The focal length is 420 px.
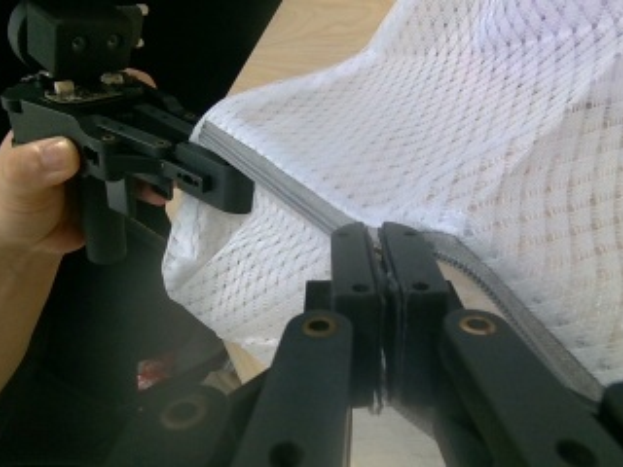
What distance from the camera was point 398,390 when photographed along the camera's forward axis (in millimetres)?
82

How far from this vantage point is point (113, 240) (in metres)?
0.267

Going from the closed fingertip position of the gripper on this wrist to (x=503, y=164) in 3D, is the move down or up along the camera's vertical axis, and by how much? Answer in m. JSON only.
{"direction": "up", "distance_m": 0.032}

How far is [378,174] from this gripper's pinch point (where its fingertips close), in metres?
0.052

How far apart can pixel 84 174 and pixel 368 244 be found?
161 millimetres

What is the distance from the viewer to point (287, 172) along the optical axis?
0.501 ft

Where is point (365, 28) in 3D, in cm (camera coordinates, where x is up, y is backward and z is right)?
(15.0, -30.6, 4.0)

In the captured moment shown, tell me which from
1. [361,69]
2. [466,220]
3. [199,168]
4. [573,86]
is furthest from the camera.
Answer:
[361,69]

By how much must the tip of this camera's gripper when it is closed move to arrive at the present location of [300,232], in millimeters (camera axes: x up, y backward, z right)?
(9, -50, -19)

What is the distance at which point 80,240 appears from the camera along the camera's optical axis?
0.902 ft

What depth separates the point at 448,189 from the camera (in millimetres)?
131

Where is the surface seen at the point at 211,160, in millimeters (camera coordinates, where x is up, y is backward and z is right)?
(31, -182, -42)

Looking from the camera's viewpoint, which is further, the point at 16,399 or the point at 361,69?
the point at 16,399

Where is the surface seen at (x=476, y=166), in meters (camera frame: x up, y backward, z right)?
(0.024, -0.145, 0.058)

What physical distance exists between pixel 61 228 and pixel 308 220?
183mm

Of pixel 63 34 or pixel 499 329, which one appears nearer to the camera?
pixel 499 329

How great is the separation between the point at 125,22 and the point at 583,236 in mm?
231

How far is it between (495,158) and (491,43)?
7.6 centimetres

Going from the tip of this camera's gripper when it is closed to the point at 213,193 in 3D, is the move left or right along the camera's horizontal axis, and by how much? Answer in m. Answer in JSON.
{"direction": "left", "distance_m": 0.058}

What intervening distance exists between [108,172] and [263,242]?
78 mm

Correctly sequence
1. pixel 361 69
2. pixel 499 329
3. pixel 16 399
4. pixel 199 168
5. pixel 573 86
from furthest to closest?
pixel 16 399 → pixel 361 69 → pixel 199 168 → pixel 573 86 → pixel 499 329

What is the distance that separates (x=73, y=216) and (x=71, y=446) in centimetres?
30.2

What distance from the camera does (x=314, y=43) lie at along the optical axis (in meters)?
0.368

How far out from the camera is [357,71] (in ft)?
0.760

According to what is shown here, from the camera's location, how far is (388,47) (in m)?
0.236

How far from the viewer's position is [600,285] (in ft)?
0.333

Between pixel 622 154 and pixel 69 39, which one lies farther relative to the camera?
pixel 69 39
